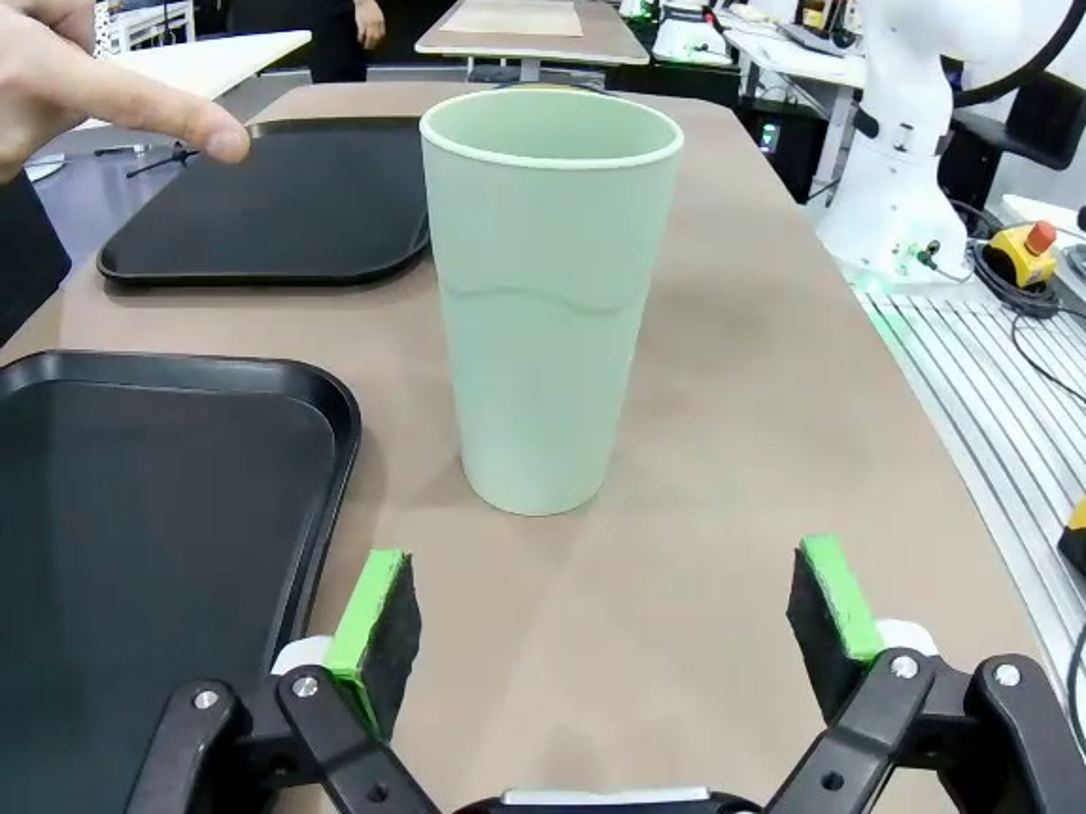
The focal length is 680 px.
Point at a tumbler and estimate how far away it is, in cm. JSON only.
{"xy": [550, 305], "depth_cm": 21.3}
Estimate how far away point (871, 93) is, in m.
0.721
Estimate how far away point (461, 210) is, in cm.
19.9
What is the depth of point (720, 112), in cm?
83.3
